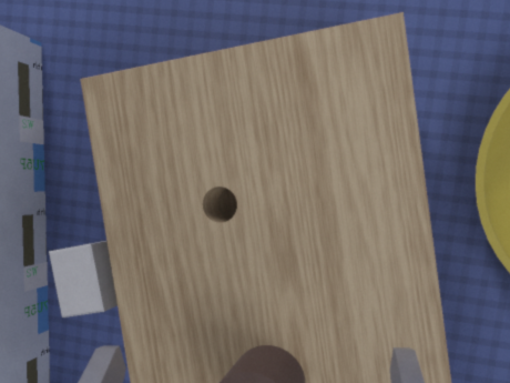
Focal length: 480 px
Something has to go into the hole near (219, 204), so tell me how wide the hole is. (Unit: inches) Approx. 0.5 inches.
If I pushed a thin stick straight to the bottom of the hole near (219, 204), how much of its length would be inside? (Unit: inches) Approx. 0.7 inches.
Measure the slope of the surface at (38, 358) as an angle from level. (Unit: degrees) Approx. 90 deg.
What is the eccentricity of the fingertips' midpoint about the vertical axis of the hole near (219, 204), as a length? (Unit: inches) Approx. 1.8 inches.
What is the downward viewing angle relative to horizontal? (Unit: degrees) Approx. 75 deg.
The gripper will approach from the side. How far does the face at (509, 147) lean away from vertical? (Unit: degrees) Approx. 57 deg.
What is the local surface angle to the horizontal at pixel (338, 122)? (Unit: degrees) Approx. 0 deg.
